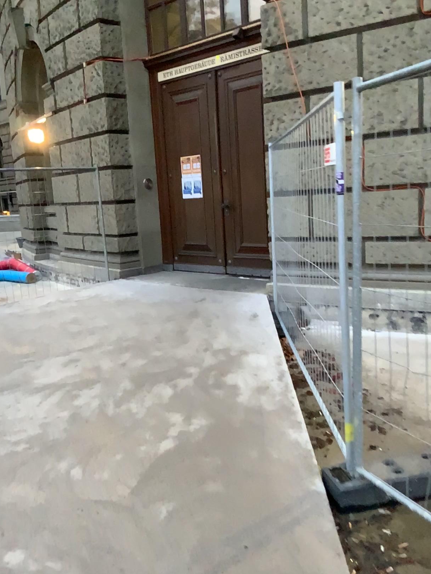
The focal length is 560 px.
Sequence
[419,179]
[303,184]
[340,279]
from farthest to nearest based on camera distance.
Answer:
[303,184], [340,279], [419,179]

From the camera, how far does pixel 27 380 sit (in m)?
4.27

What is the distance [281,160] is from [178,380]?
172cm

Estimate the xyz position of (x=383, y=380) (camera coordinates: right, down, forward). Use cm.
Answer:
(119, 66, 400)

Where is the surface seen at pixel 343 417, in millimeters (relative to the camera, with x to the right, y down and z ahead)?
(632, 647, 2796)

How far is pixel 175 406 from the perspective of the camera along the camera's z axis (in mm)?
3665

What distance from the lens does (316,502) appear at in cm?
259

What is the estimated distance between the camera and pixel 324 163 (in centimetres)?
300

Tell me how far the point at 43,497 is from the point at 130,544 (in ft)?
2.03

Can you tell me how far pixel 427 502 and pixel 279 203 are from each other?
2046 mm

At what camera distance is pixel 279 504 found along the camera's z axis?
2.57 m

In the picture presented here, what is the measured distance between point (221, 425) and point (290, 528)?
1.03 m

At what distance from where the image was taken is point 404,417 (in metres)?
3.61

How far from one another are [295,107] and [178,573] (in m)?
2.47

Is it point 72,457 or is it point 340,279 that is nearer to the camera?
point 340,279

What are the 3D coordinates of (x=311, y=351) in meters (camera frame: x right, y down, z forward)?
(0.63, 0.43, 3.73)

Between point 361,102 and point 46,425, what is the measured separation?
2602 mm

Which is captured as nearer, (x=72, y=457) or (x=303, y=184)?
(x=72, y=457)

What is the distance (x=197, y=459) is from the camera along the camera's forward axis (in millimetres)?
2992

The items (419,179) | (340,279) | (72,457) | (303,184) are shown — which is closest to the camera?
(419,179)

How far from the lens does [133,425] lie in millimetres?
3433

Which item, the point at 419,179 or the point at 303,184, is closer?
the point at 419,179

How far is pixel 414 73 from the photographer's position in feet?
6.95
